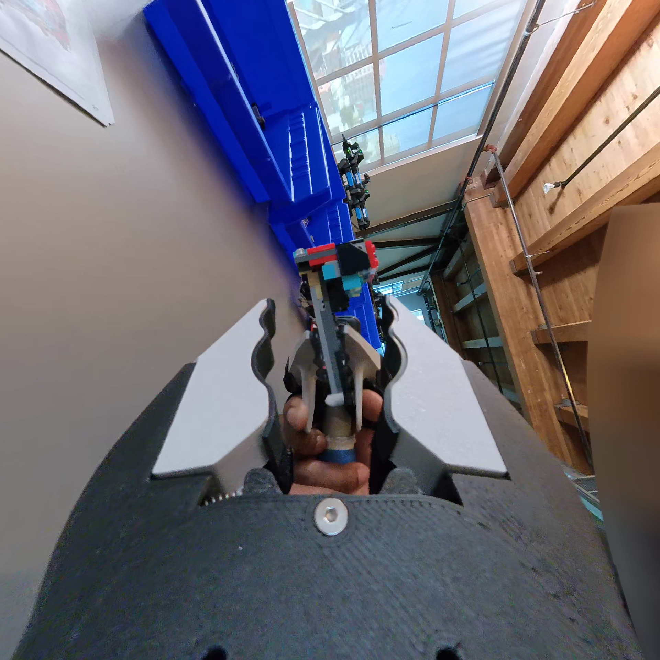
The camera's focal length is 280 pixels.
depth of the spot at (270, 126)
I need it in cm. 49.2 cm
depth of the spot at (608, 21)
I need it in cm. 218.6 cm
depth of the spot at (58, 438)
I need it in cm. 11.1 cm
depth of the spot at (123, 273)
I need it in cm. 15.8 cm
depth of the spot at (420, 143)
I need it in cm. 395.5 cm
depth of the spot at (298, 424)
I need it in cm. 18.4 cm
